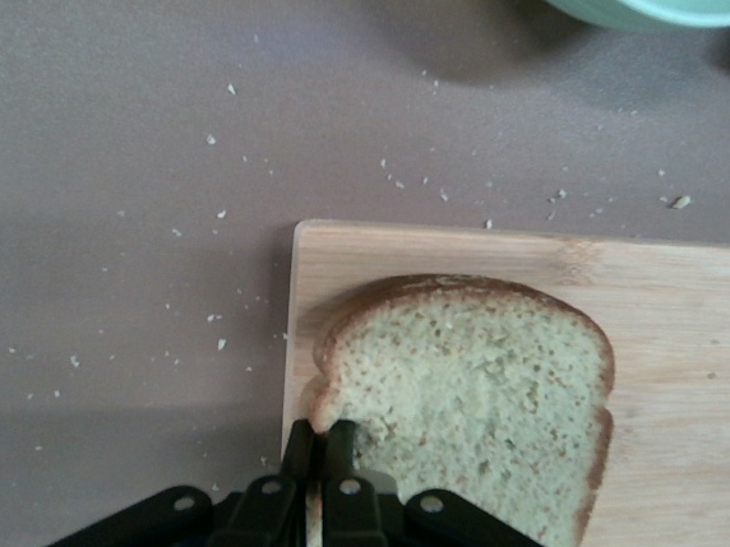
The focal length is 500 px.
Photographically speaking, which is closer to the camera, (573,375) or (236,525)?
(236,525)

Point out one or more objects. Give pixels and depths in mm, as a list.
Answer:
- wooden cutting board (674, 334): 190 mm

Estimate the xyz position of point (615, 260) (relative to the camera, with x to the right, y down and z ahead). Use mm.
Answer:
(90, -5, 178)

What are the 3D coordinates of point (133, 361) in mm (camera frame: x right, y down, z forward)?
(-78, 30, 165)

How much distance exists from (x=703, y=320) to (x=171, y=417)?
0.20 metres

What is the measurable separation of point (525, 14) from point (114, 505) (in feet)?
0.73

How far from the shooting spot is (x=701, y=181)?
195 millimetres

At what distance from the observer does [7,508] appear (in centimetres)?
16.6

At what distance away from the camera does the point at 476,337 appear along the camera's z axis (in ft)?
0.50

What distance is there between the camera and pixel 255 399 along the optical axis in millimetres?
176

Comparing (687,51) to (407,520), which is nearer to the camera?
(407,520)

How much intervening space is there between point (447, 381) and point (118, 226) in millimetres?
115

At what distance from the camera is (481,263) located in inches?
6.66

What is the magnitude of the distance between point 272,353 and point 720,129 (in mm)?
191

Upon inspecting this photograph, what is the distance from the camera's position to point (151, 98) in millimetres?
150

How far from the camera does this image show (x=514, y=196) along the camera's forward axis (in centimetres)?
18.0

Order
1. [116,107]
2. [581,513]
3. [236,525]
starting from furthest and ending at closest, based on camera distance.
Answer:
[581,513] > [116,107] > [236,525]

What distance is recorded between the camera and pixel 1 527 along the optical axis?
0.549 feet
